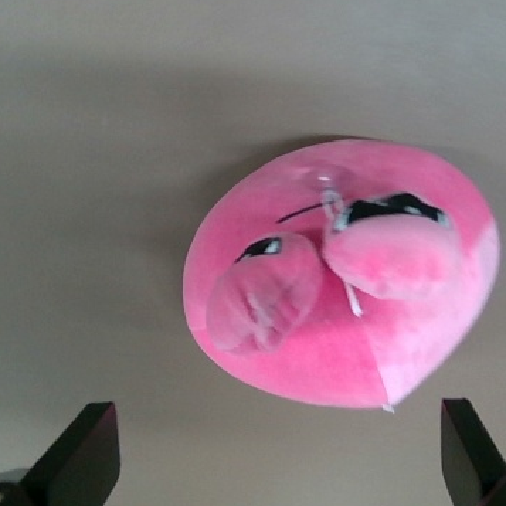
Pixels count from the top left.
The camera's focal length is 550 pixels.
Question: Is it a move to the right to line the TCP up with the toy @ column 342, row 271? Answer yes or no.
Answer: Yes.

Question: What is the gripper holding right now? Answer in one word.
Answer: Nothing

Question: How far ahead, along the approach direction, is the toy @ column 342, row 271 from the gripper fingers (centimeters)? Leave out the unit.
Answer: 5.8

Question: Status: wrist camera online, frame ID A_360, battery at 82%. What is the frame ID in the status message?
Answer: The frame ID is A_360.

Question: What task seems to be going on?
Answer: Picking up a plush toy

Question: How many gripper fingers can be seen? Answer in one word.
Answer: Two

